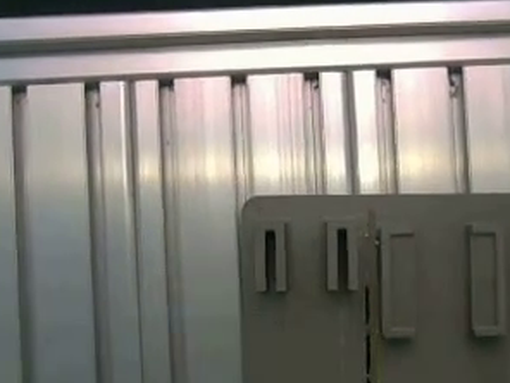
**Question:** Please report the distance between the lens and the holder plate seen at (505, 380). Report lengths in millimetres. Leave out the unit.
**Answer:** 346

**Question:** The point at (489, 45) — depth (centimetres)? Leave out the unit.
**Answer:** 37.1

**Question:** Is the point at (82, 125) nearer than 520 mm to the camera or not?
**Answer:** Yes

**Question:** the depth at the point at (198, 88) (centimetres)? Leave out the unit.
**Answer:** 38.2

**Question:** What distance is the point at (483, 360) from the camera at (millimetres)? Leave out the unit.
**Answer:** 347

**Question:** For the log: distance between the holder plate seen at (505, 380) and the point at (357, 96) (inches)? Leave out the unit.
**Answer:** 6.8

